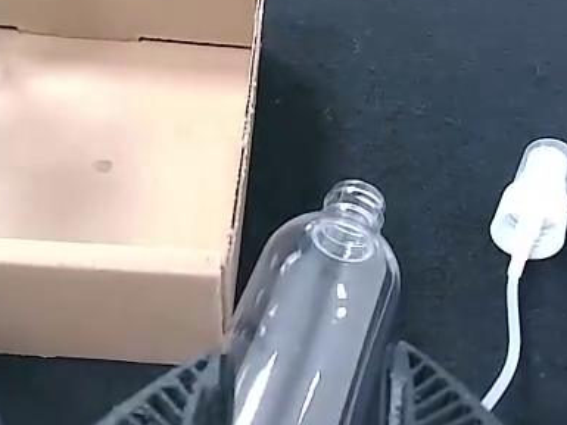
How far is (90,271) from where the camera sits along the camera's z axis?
0.485 feet

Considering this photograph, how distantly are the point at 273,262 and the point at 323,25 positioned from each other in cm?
15.2

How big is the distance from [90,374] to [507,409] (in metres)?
0.12

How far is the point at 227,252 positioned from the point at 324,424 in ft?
0.15

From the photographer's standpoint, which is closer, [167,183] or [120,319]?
[120,319]

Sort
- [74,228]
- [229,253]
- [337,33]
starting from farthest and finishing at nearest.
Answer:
[337,33] → [74,228] → [229,253]

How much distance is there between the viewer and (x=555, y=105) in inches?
10.73

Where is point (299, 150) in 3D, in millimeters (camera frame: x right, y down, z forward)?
(6, -23, 253)

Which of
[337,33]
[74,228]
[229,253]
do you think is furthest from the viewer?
[337,33]

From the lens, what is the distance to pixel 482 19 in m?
0.30

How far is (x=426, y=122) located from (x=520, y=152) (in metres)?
0.04

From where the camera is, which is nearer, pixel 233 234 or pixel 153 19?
pixel 233 234

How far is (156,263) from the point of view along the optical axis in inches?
5.79

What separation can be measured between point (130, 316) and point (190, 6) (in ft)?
0.47

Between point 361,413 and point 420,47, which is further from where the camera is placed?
point 420,47

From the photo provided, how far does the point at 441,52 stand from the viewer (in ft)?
0.95

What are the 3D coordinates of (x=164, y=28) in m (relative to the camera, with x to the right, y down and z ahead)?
(-0.048, -0.073, 0.272)

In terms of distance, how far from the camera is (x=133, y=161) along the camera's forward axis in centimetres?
24.3

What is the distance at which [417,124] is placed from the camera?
263mm

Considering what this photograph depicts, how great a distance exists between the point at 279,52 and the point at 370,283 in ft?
0.47

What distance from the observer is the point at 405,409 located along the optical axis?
11.2 cm

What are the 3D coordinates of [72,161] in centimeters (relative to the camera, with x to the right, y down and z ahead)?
(-7.6, -1.8, 24.3)

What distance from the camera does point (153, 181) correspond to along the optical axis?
0.780ft
